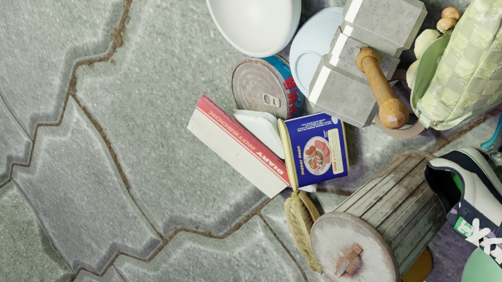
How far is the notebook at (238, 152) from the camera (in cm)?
89.8
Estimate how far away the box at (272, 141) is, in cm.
91.0
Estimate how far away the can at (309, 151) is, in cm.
79.8
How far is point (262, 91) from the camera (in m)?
0.83
